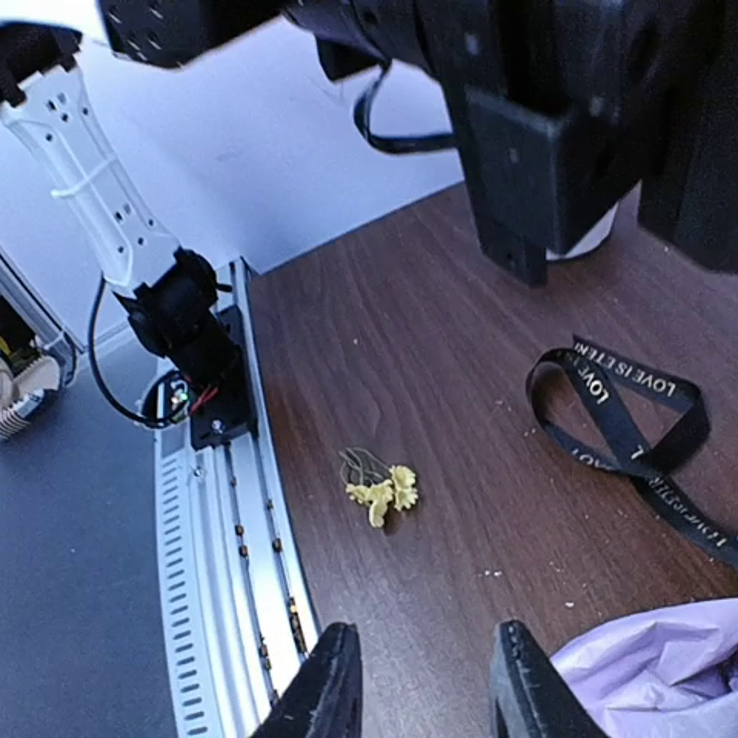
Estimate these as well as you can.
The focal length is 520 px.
Looking at this photo directly, which side of the picture is the lilac paper at (704, 668) on, left or right? -> Right.
If the two vertical halves of the frame changed places, would the part of the lilac paper at (704, 668) be found to the left of the centre line? -> Yes.
